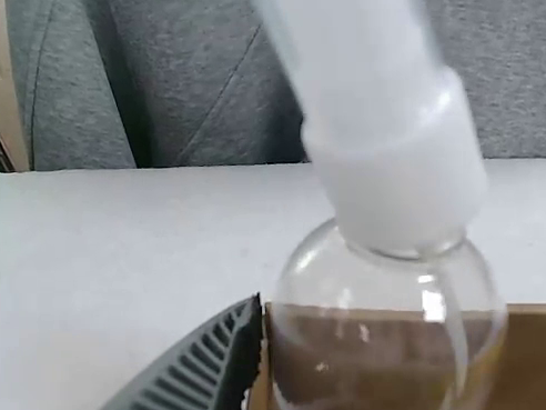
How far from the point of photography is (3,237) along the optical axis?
26.3 centimetres

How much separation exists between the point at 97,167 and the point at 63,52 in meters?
0.07

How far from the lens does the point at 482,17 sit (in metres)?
0.26

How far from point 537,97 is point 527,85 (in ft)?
0.04

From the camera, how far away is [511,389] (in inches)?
5.65

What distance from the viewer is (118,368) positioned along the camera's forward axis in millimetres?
196

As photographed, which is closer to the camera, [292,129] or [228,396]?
[228,396]

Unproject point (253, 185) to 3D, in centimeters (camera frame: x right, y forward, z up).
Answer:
(-1.1, 29.8, 1.2)

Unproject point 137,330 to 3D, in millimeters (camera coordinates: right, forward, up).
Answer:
(-56, 211, -52)

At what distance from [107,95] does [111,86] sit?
1.3 cm

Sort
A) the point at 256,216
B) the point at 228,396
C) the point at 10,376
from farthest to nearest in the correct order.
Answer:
the point at 256,216
the point at 10,376
the point at 228,396

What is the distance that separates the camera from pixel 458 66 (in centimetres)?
27.8

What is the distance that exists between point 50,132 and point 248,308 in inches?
10.01

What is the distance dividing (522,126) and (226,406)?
27.4 cm

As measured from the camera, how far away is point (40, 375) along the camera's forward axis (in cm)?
19.5

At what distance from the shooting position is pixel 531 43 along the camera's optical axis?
0.892ft

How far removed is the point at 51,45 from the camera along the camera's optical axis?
0.29 metres

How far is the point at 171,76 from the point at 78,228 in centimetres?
10.7

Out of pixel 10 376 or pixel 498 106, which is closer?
pixel 10 376

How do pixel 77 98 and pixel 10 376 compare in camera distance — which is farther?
pixel 77 98

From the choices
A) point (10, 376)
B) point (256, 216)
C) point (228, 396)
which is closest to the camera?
point (228, 396)

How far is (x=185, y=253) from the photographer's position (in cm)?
25.0

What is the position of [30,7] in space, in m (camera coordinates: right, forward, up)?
(-0.134, 0.289, 0.110)
